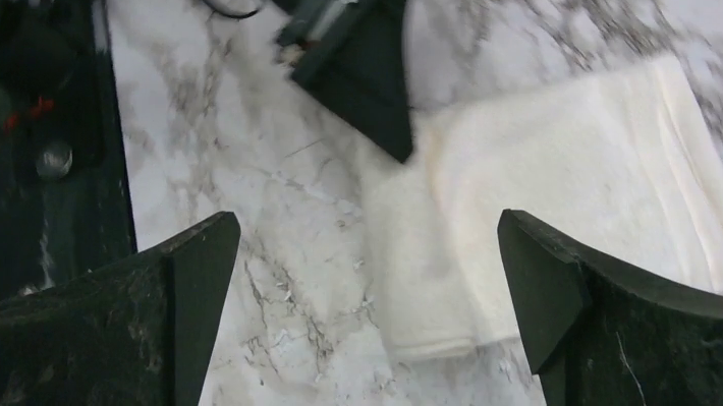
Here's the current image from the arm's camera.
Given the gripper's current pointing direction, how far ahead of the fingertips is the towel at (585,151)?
about 11.4 cm
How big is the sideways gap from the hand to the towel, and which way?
right: 14.0 cm
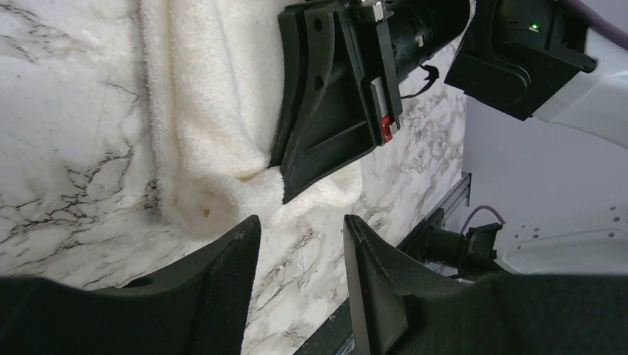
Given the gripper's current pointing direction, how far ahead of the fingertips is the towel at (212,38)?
about 8.8 cm
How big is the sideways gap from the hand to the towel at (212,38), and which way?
left: 4.8 cm
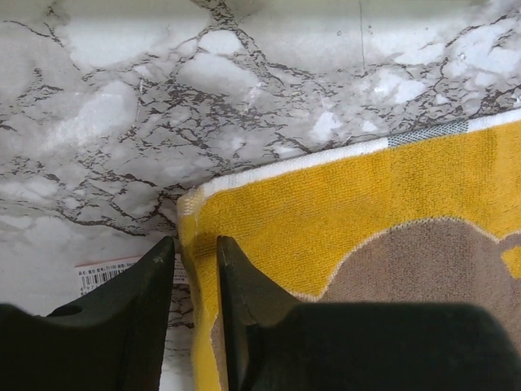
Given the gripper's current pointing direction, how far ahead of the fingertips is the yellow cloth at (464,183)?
about 4.2 cm
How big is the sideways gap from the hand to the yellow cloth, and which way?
right: 14.1 cm
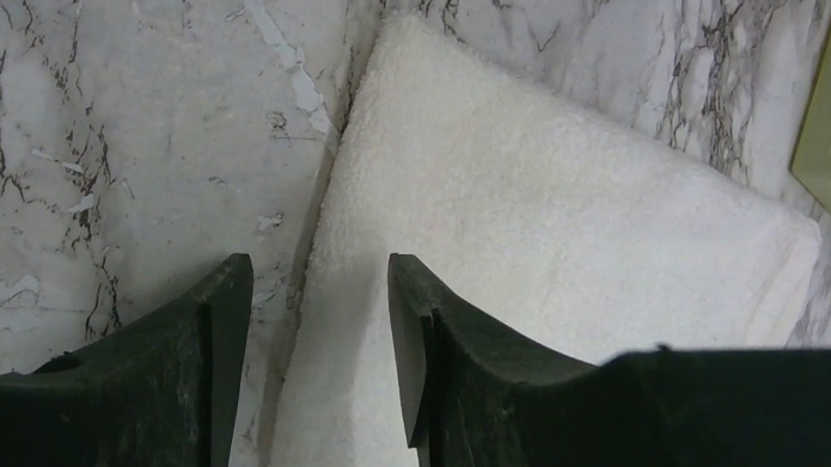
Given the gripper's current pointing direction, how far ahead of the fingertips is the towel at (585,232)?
about 3.7 cm
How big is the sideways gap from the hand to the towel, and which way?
right: 10.2 cm
